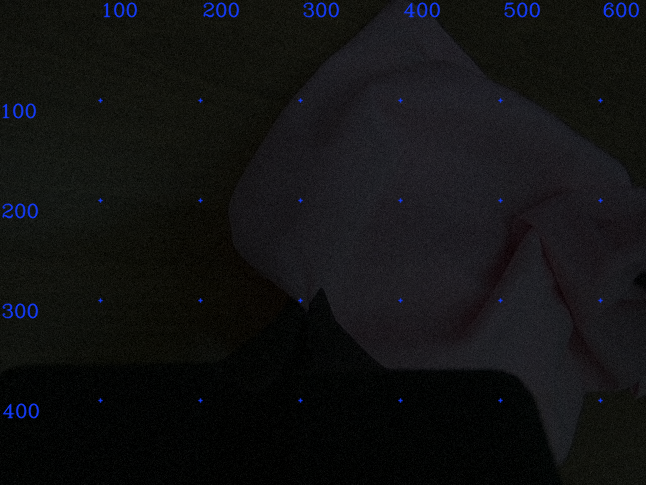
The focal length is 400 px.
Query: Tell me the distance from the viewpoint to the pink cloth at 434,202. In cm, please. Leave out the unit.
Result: 22.1
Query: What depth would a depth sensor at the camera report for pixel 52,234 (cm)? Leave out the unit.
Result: 15.5
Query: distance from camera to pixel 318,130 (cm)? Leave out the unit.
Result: 17.8
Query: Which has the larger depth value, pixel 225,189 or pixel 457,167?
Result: pixel 457,167
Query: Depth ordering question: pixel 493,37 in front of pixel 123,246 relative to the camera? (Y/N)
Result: N
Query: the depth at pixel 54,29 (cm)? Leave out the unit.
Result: 15.2
